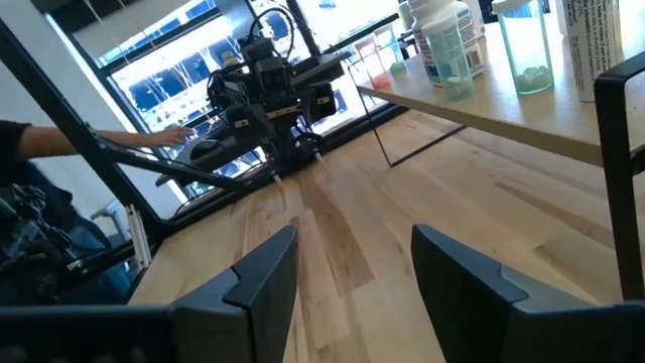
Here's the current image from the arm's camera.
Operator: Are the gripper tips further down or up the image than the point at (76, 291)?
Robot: up
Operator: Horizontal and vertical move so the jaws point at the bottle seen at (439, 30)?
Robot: 8.0 centimetres right, 7.8 centimetres up
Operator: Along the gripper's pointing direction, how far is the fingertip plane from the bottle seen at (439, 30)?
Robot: 19.7 centimetres
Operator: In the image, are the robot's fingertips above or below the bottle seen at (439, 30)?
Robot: below
